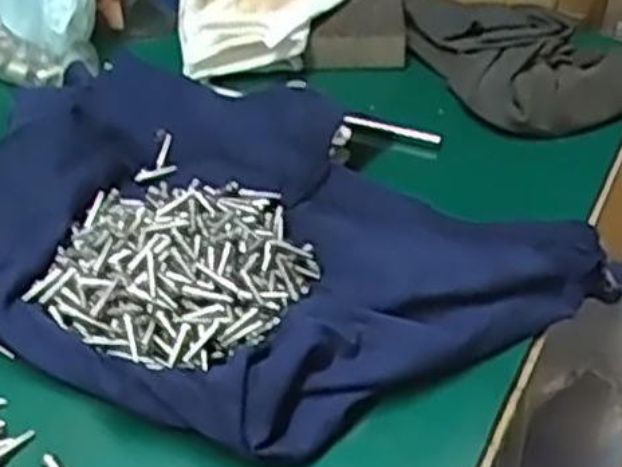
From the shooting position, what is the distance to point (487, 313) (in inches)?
16.44

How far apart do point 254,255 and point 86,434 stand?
115mm

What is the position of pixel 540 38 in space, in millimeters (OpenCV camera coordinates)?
(147, -125, 581)

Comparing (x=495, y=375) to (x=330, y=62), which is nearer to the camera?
(x=495, y=375)

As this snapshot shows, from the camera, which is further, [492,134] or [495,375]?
[492,134]

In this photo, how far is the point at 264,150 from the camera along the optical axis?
19.90 inches

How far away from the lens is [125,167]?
0.518m

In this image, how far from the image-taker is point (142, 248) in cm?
43.4

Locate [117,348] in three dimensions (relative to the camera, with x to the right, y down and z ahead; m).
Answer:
(-0.090, 0.053, 0.411)

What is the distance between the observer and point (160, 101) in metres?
0.548

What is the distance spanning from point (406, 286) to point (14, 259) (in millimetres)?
195

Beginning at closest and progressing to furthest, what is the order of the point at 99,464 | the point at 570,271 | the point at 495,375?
1. the point at 99,464
2. the point at 495,375
3. the point at 570,271

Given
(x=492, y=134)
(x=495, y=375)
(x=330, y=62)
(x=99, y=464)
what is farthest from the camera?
(x=330, y=62)

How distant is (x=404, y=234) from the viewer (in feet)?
1.536

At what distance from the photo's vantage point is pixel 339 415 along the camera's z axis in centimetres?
38.7

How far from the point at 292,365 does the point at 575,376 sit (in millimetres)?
340

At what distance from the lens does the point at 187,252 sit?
1.413ft

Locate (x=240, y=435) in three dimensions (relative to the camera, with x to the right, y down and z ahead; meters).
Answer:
(-0.029, 0.084, 0.369)

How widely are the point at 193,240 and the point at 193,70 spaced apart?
0.197 m

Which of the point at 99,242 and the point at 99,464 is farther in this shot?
the point at 99,242

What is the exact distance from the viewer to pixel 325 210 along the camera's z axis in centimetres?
48.6

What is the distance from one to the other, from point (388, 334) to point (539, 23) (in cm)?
29.1

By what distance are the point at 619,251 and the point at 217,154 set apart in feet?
3.254
